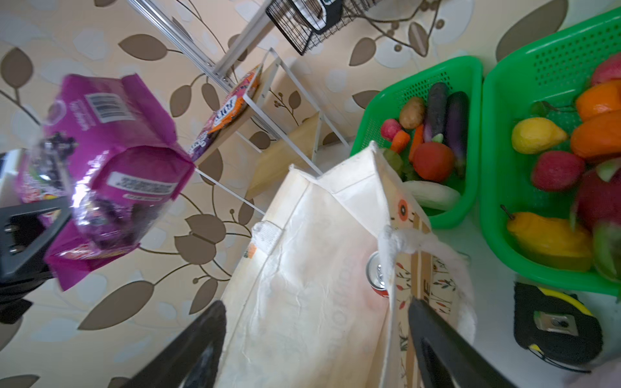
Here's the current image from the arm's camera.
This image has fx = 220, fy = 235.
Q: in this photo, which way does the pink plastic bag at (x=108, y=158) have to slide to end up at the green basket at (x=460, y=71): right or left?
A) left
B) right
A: B) right
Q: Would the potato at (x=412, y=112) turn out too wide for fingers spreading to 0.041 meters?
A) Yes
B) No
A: A) Yes
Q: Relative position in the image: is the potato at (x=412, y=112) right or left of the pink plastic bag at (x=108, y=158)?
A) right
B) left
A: A) right
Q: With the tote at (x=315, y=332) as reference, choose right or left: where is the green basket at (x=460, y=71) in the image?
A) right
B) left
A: A) right
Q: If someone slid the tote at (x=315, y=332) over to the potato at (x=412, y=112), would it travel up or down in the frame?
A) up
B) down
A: A) up
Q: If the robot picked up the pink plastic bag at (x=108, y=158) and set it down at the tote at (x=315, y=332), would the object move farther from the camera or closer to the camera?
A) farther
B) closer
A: A) farther
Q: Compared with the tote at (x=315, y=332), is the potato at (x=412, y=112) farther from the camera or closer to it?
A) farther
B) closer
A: A) farther
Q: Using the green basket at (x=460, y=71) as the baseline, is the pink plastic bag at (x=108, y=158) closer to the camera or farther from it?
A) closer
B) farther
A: A) closer
